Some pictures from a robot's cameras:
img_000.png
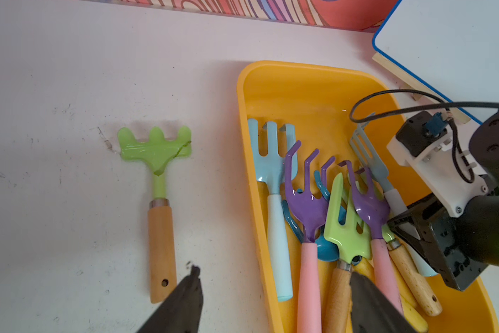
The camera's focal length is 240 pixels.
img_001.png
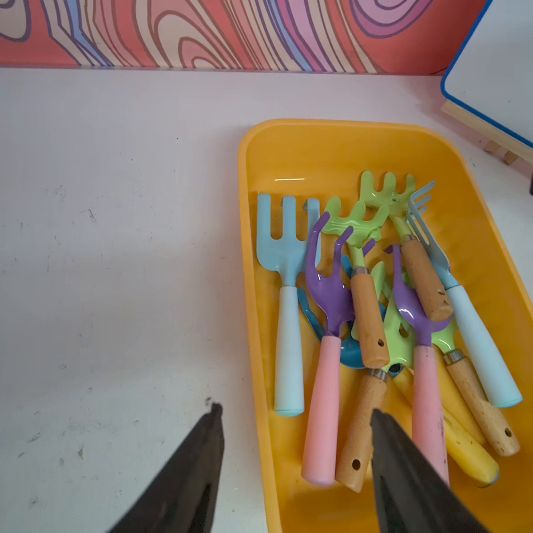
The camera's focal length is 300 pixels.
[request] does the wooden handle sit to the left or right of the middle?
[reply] right
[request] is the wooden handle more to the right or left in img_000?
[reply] left
